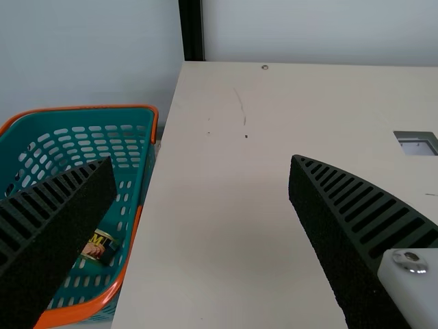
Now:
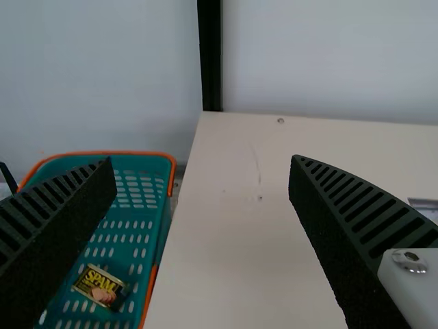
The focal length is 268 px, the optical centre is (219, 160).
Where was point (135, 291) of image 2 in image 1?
[123, 246]
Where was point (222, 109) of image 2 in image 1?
[204, 58]
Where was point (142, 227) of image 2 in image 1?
[128, 187]
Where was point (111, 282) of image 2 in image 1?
[98, 235]
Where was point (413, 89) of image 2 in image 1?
[398, 31]
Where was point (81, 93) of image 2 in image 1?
[54, 48]
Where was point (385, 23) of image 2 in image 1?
out of view
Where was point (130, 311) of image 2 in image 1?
[119, 264]
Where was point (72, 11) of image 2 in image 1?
out of view
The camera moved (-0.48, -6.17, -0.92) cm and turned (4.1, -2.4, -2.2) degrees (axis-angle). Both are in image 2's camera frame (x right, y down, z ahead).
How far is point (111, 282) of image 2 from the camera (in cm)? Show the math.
Match in image 1: (98, 235)
Lens distortion: small
Corrected for the turn = (98, 235) rotated by (-4.1, 2.4, 2.2) degrees = (106, 250)
Shift in y = 250 − 282 = -32 px
Pixels from centre = 250 − 160 = 90 px
Depth = (focal length × move down − pixels from centre × move ahead) ÷ shift = (268 × (-6.17) − 90 × (-0.92)) ÷ (-32) = (-1653.56 − (-82.8)) ÷ (-32) = -1570.76 ÷ (-32) = 49.1 cm
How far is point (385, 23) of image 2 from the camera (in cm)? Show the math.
Match in image 1: out of view, so can't triangulate
Depth ≈ 46.7 cm
